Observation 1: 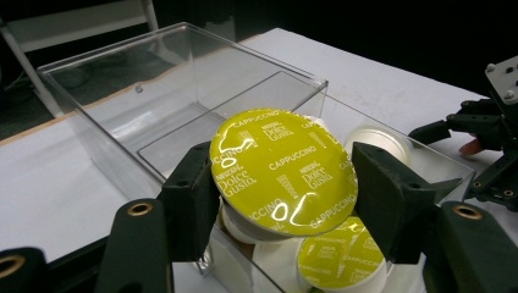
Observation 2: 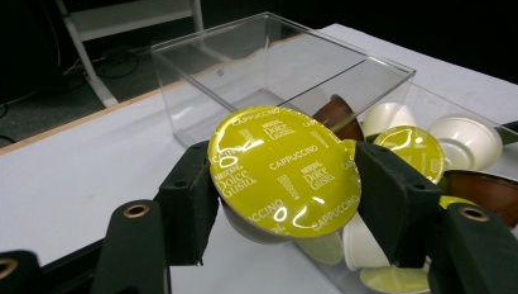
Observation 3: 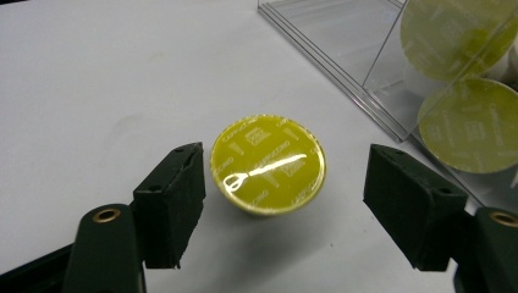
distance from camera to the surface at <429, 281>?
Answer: 17.9 centimeters
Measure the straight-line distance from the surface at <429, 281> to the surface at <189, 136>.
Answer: 20.6 centimeters
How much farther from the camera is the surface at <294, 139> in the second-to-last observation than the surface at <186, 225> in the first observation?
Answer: 2.5 centimeters
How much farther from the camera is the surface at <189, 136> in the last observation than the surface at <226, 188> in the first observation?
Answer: 14.2 centimeters
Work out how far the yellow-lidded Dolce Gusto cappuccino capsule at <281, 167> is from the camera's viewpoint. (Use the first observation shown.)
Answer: 8.6 centimeters
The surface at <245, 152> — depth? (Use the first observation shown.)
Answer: 8.8 centimeters
